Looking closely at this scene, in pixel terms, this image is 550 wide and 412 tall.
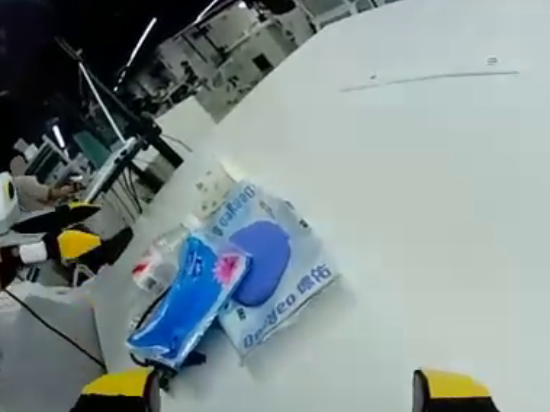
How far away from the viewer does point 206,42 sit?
4891 mm

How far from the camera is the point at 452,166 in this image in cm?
23.4

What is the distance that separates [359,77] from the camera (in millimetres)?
482

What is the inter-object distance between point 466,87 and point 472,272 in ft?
0.797

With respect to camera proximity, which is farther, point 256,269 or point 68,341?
point 68,341

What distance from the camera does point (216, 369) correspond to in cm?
24.2

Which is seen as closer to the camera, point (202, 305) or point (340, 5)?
point (202, 305)

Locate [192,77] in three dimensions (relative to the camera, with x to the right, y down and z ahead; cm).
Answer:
(-148.4, -235.3, 507.3)

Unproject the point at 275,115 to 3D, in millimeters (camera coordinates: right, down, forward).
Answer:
(0, -182, 594)

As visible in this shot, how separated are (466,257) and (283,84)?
65.6 centimetres

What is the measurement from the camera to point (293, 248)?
274 millimetres

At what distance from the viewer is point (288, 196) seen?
0.361 metres

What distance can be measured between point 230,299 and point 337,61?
56.0 centimetres

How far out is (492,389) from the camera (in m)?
0.109

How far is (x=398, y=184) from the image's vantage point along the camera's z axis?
26.1cm

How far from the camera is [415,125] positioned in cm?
30.2

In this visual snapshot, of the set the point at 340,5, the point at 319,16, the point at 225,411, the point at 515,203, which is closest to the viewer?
the point at 515,203

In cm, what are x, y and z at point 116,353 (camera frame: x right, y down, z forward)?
(-23.5, 21.1, 36.8)

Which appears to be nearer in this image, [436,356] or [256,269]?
[436,356]

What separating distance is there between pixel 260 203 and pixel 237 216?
1.41 inches

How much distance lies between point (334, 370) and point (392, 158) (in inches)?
8.18

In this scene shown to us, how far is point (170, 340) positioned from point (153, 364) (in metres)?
0.057

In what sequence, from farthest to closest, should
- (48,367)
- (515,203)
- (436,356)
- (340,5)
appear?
1. (340,5)
2. (48,367)
3. (515,203)
4. (436,356)
